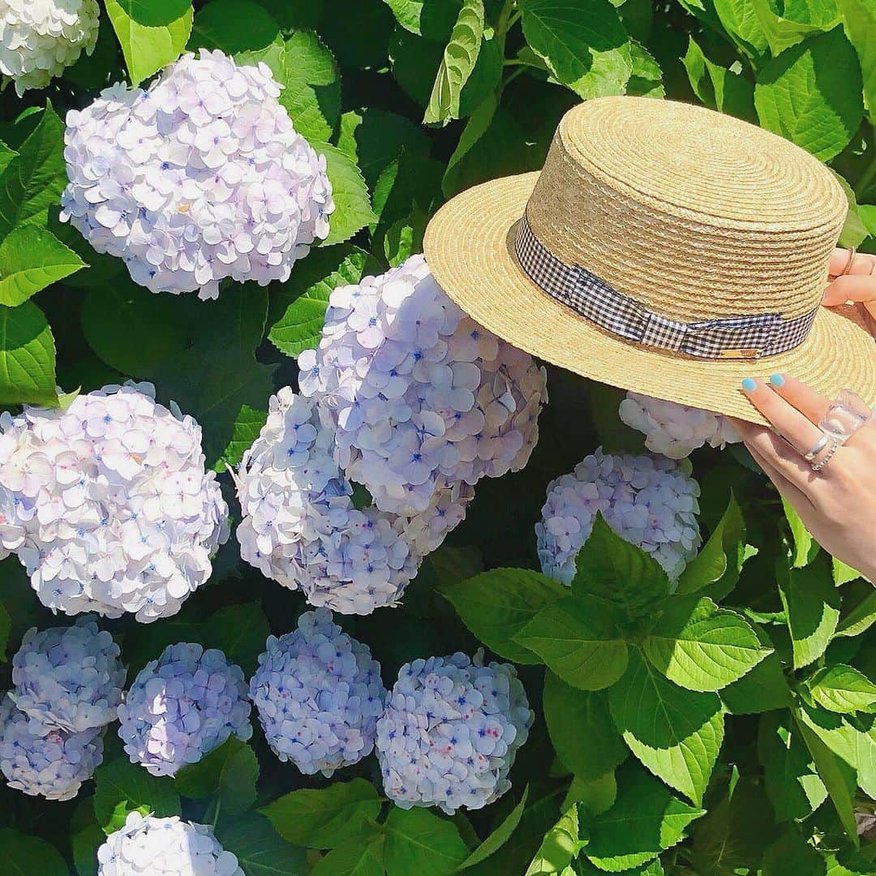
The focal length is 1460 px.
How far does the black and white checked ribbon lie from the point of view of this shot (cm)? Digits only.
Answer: 84.4
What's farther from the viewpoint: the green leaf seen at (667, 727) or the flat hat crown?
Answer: green leaf
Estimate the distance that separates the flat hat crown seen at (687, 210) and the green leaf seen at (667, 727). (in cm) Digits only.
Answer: 38.9
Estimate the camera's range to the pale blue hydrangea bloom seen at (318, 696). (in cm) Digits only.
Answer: 109.1
